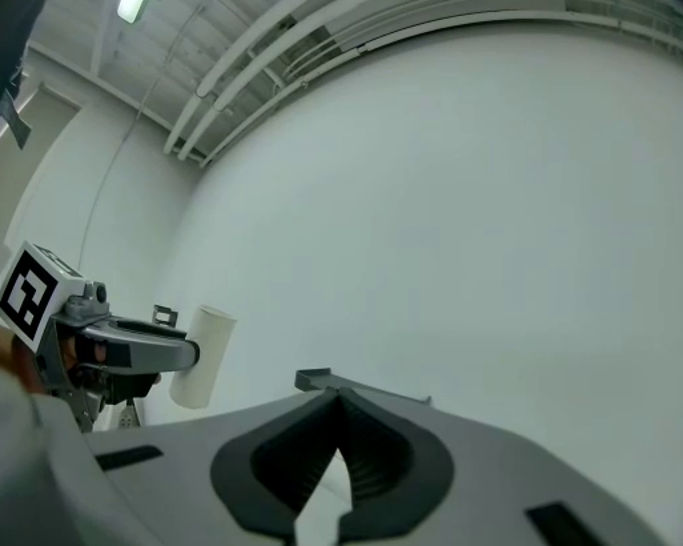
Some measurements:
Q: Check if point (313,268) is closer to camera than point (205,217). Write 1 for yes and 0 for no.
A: 1
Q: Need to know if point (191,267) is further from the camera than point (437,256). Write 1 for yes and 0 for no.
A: 1
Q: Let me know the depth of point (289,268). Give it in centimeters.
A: 49.0 cm.
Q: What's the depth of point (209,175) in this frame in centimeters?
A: 162.9 cm.
